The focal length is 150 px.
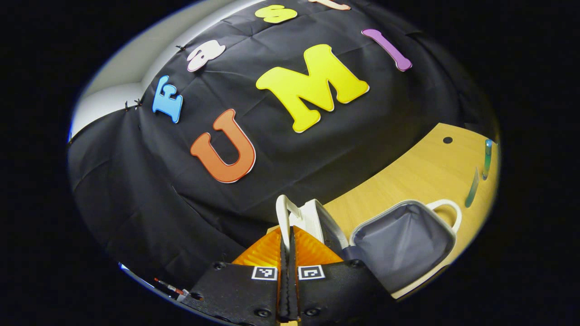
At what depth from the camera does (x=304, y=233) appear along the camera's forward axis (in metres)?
0.122

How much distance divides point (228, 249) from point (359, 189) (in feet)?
2.415

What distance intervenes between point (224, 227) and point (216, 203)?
0.171m

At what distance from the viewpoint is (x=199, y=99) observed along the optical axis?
0.489m

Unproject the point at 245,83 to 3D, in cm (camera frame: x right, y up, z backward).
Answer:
(-16.7, 35.2, -44.9)

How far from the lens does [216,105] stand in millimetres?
494

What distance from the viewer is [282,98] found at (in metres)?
0.454

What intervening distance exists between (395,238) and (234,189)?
2.069ft

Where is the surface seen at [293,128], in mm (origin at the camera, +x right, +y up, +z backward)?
(17, 144, -487)

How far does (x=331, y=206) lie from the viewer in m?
0.551

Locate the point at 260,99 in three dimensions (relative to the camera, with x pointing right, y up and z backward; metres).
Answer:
(-0.103, 0.268, -0.467)

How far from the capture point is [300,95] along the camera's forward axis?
44.3 centimetres

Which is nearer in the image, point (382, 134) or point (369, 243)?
point (369, 243)

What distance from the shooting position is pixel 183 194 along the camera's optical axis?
1.930ft

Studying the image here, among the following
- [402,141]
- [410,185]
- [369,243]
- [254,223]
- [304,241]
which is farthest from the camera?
[254,223]

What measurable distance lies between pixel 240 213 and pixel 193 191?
0.894ft

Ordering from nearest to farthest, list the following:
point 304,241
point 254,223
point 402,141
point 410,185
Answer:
1. point 304,241
2. point 410,185
3. point 402,141
4. point 254,223

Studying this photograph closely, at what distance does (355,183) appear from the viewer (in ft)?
1.786

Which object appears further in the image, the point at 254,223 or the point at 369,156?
the point at 254,223

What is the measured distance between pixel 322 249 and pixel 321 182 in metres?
0.467

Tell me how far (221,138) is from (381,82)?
69.4 centimetres

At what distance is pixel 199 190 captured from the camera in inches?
23.15
